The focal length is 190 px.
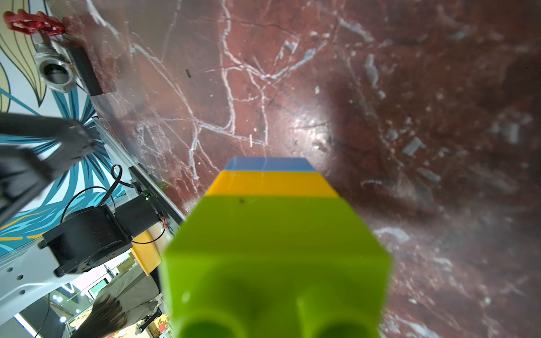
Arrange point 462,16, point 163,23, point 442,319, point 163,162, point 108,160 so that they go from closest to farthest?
point 462,16 < point 442,319 < point 163,23 < point 163,162 < point 108,160

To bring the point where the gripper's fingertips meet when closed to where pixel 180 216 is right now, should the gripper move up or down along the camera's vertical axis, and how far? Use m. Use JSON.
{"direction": "down", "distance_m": 0.033}

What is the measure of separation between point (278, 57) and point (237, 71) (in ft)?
0.103

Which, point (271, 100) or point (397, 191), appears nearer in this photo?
point (397, 191)

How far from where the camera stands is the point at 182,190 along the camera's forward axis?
27.6 centimetres

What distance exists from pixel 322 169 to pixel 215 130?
93 mm

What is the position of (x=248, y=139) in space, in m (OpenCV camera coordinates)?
(-0.013, -0.017, 0.134)

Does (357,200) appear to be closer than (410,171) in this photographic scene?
No

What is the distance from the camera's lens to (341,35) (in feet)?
0.238

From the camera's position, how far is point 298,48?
85 millimetres

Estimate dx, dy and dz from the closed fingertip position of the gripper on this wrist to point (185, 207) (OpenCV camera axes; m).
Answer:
(-0.131, 0.012, 0.209)

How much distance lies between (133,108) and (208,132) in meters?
0.175

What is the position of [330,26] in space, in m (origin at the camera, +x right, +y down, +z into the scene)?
(0.025, -0.051, 0.074)

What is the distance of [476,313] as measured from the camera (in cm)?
8.5

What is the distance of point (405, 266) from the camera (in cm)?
9.8

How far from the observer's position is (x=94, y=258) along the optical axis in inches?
11.82

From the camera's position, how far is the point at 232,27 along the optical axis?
0.338 ft

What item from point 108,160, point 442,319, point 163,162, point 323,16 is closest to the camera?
point 323,16

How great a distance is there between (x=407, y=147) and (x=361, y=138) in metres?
0.017

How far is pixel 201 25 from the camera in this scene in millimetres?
117

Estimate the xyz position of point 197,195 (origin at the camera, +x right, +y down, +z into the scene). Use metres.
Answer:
(-0.089, 0.035, 0.245)

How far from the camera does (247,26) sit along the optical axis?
97mm

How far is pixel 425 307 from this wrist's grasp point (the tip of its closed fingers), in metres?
0.086

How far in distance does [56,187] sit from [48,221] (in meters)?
0.101

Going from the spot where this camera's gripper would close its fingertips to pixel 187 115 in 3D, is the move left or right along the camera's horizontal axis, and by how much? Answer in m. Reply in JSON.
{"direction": "left", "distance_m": 0.073}

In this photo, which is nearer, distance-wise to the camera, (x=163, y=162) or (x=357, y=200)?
(x=357, y=200)

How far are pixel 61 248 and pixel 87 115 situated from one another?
35.3 centimetres
